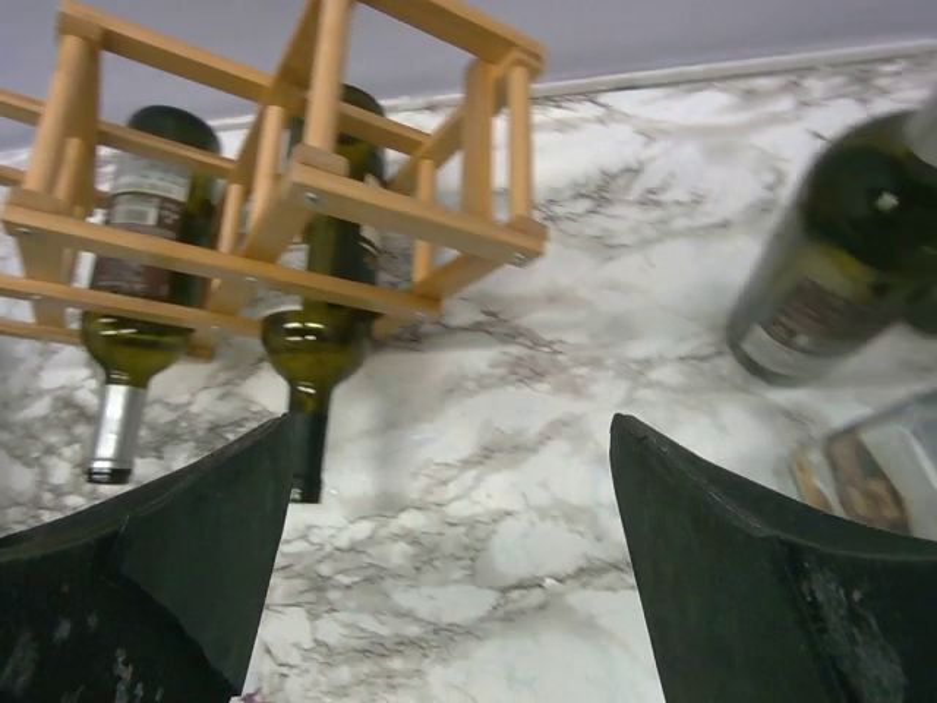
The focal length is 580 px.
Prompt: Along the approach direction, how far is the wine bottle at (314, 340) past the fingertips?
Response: About 16.0 centimetres

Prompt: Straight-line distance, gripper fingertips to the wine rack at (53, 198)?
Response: About 25.0 centimetres

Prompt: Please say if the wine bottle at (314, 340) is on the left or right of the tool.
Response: Left

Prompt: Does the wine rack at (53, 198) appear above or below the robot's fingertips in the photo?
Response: Above

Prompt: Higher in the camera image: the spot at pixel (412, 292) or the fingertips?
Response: The spot at pixel (412, 292)

